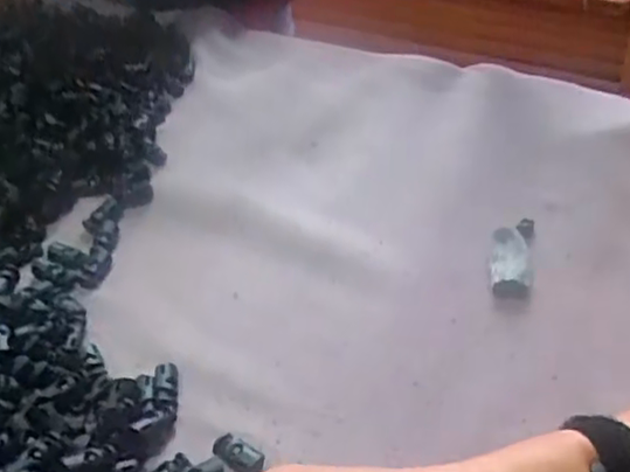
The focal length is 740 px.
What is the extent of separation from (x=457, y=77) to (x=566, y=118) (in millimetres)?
130

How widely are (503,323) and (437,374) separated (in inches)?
2.18

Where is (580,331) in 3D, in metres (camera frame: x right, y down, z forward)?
(0.158, 0.056, 0.424)

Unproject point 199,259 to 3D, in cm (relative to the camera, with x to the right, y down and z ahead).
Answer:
(-7.5, 1.7, 50.5)

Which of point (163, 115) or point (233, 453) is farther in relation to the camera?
point (163, 115)

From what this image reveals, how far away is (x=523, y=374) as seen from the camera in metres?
0.402

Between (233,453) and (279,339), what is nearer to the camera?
(233,453)

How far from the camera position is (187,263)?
0.506 meters

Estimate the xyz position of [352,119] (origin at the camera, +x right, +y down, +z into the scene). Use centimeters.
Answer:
(3.3, -9.6, 62.2)

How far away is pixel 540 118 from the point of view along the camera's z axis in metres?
0.550

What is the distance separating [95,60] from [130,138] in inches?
4.38

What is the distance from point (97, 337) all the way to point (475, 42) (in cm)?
118.0

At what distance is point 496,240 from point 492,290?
0.047m

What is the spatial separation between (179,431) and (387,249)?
18.0cm

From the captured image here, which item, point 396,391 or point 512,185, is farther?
point 512,185

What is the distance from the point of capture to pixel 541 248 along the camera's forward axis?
0.473 m

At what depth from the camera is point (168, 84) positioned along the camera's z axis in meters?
0.684

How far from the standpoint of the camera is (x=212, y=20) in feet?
2.547

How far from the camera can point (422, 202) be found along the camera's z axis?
1.702ft

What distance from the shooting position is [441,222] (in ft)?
1.647

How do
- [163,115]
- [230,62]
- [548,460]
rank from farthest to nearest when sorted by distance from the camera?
[230,62] → [163,115] → [548,460]

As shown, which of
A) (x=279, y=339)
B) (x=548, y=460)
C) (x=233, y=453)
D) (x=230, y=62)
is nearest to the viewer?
(x=548, y=460)

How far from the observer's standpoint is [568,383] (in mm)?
396
